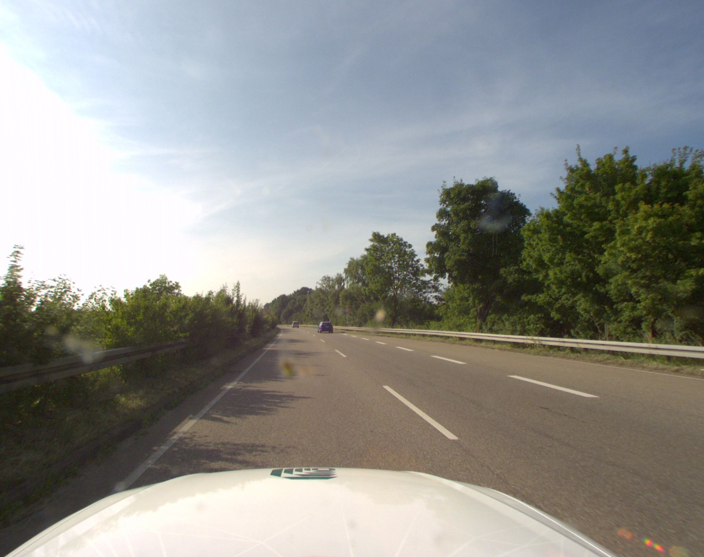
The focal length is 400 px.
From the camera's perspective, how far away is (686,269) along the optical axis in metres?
15.0

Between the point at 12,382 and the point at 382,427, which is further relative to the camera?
the point at 382,427

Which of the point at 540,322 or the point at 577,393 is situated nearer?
the point at 577,393

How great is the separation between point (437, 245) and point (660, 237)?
13745 mm

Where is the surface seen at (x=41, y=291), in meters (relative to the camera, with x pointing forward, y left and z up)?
(4.32, 3.76, -0.14)

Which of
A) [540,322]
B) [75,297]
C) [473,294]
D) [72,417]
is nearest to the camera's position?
[72,417]

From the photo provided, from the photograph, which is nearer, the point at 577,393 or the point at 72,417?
the point at 72,417

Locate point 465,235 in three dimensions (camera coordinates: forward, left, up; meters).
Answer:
(26.29, -6.83, 2.56)

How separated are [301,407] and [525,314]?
69.6 ft

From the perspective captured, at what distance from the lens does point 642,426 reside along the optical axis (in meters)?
6.02

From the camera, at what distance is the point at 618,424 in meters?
6.11

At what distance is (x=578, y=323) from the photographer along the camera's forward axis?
67.9 ft

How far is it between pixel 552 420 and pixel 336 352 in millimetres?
13569

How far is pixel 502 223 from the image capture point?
2690 centimetres

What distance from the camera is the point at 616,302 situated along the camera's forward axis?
18.7 metres

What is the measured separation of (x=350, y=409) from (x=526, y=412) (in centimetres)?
286

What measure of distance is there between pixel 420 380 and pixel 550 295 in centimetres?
1397

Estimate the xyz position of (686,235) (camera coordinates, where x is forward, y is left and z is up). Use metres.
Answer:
(15.77, -11.45, 1.37)

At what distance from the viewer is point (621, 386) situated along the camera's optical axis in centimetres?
959

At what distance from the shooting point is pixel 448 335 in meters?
27.9

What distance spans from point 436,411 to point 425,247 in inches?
886

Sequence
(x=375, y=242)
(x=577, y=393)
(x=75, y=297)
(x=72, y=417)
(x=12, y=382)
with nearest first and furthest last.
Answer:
(x=12, y=382) → (x=72, y=417) → (x=75, y=297) → (x=577, y=393) → (x=375, y=242)

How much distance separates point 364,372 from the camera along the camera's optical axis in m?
11.8
